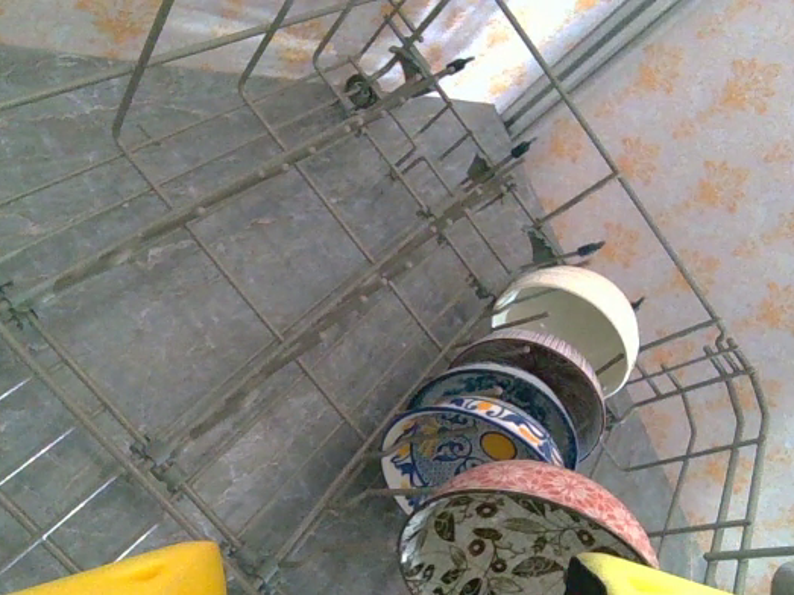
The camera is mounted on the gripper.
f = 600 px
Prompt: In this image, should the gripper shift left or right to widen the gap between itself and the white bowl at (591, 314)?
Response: left

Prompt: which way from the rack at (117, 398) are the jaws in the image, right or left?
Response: right

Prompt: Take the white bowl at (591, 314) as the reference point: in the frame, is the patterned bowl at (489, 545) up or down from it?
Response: down

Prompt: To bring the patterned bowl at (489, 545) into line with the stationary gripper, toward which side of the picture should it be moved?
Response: left

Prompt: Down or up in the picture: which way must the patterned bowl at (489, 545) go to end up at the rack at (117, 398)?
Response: up

